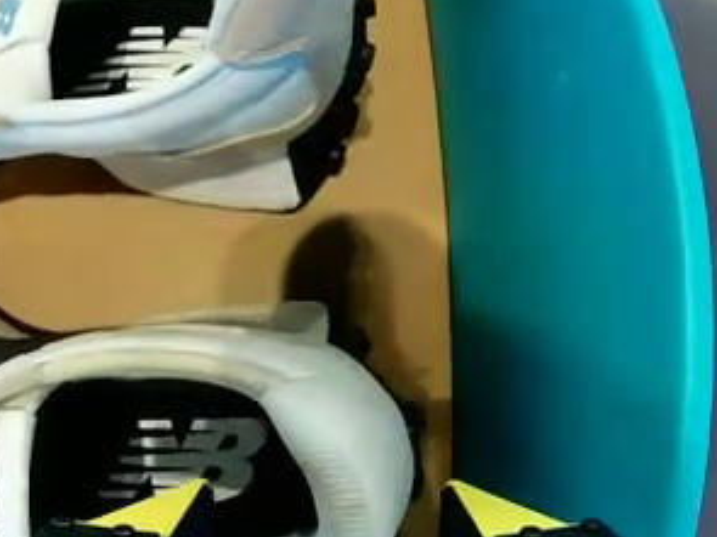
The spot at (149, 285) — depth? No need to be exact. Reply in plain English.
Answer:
The camera sees the spot at (149, 285) at a depth of 20 cm.
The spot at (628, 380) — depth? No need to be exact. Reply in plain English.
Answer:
The camera sees the spot at (628, 380) at a depth of 10 cm.
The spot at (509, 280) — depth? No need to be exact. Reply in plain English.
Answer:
The camera sees the spot at (509, 280) at a depth of 16 cm.
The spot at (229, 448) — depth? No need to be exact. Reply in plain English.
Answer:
The camera sees the spot at (229, 448) at a depth of 16 cm.
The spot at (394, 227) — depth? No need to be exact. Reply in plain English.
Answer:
The camera sees the spot at (394, 227) at a depth of 21 cm.
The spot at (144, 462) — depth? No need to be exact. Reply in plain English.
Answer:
The camera sees the spot at (144, 462) at a depth of 15 cm.
